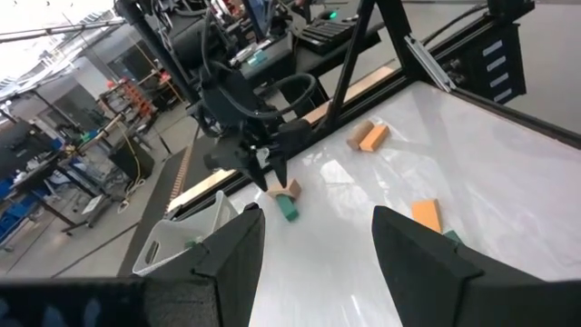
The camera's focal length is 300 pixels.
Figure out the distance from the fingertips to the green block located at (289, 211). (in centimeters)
The gap is 43.0 cm.
